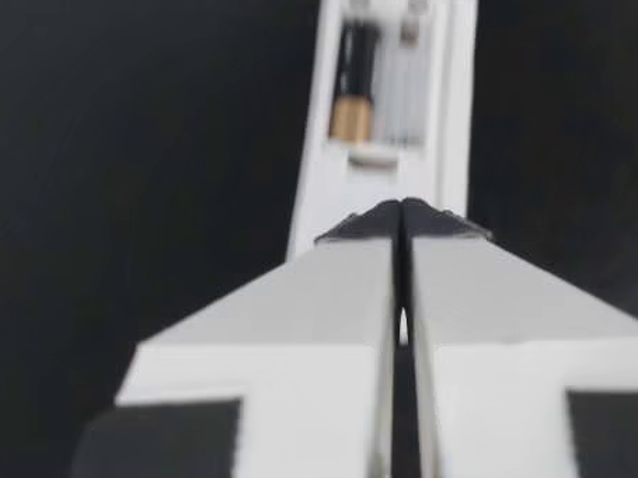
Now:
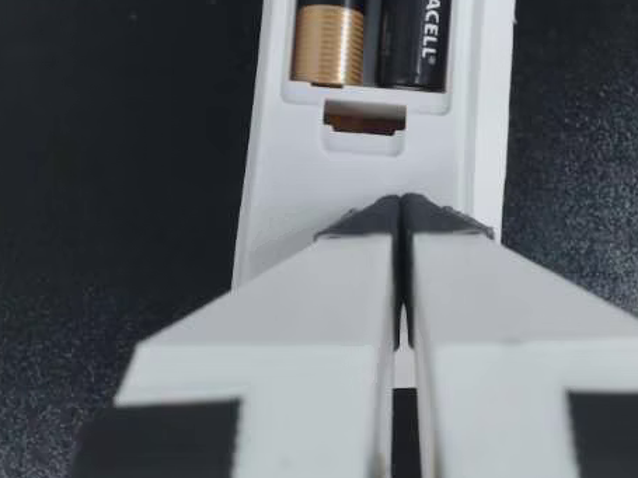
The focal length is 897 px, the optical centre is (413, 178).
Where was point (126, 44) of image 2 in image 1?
[219, 135]
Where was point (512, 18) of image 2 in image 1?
[468, 117]
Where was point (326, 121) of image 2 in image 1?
[349, 164]
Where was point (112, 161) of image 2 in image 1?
[205, 207]
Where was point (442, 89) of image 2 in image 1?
[422, 146]
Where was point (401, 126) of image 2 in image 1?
[397, 169]
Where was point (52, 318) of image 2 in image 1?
[158, 308]
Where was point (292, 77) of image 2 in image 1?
[329, 137]
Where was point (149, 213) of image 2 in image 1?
[228, 240]
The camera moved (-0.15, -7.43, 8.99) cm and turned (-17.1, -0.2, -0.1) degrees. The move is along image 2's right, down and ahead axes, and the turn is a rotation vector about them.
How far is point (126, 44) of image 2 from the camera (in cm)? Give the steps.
In image 1: (219, 135)
Lens distortion: small
Without the rotation = (219, 135) rotated by (17.1, 0.2, 0.1) degrees = (211, -146)
Parallax in y = -146 − 44 = -190 px
Pixels from centre = -146 − 178 = -324 px
Depth = (focal length × move down − pixels from centre × move ahead) ÷ parallax = (897 × (-7.43) − (-324) × 8.99) ÷ (-190) = (-6664.71 − (-2912.76)) ÷ (-190) = -3751.95 ÷ (-190) = 19.7 cm
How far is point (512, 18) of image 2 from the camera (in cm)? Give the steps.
In image 1: (468, 117)
Lens distortion: small
Without the rotation = (468, 117) rotated by (17.1, 0.2, 0.1) degrees = (475, -166)
Parallax in y = -166 − 18 = -184 px
Pixels from centre = -166 − 178 = -344 px
Depth = (focal length × move down − pixels from centre × move ahead) ÷ parallax = (897 × (-7.43) − (-344) × 8.99) ÷ (-184) = (-6664.71 − (-3092.56)) ÷ (-184) = -3572.15 ÷ (-184) = 19.4 cm
